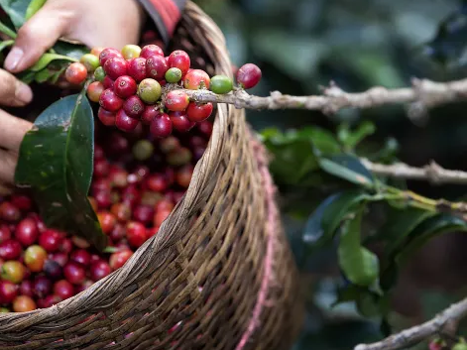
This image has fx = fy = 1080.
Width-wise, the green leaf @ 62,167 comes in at 61mm.
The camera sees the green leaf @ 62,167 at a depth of 843mm.
